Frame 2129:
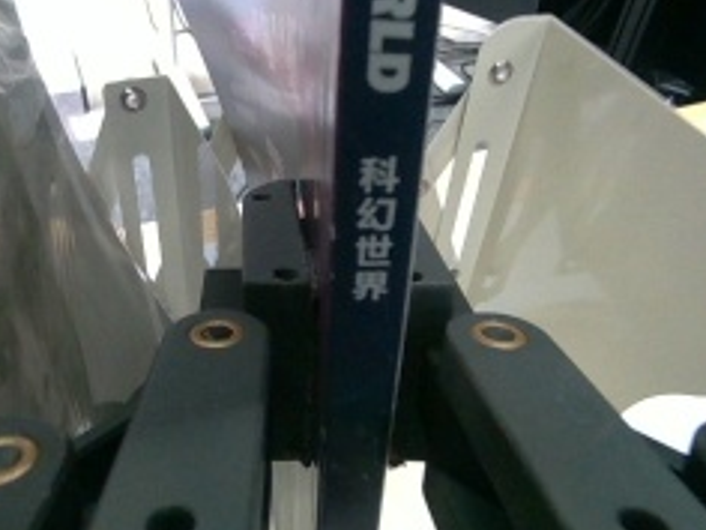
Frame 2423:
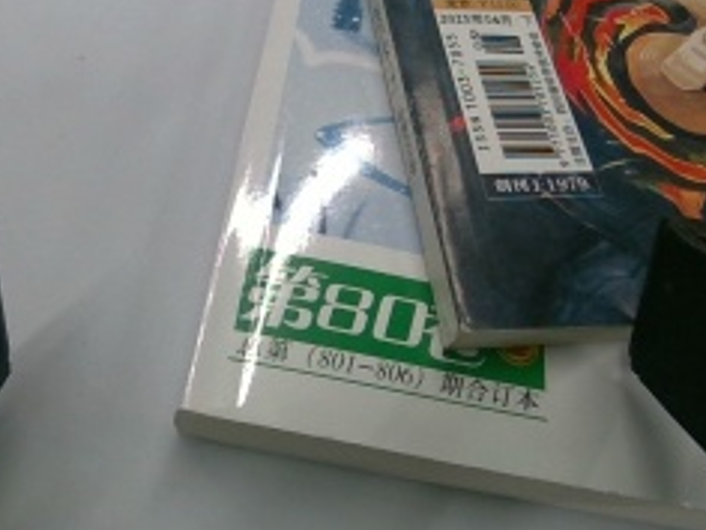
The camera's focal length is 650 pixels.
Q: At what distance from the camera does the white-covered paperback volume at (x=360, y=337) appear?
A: Around 9.7 centimeters
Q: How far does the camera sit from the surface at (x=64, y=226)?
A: Around 11.2 centimeters
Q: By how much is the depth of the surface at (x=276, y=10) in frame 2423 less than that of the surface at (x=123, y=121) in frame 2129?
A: 9.8 centimeters
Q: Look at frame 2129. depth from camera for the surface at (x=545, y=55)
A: Around 24.9 centimeters
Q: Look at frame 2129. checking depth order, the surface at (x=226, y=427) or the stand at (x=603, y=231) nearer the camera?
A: The surface at (x=226, y=427)
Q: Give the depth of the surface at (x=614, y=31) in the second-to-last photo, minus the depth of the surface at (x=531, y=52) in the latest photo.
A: 149.4 centimeters
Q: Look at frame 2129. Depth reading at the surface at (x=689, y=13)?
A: Around 153.4 centimeters
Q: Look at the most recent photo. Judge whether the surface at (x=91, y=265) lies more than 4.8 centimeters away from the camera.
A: Yes
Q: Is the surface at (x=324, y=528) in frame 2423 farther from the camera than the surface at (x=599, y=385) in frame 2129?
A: No
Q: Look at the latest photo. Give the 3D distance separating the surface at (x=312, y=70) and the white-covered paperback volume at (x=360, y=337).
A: Around 5.1 centimeters
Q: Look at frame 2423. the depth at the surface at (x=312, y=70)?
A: Around 11.8 centimeters
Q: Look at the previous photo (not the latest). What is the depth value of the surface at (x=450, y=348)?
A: Around 7.7 centimeters
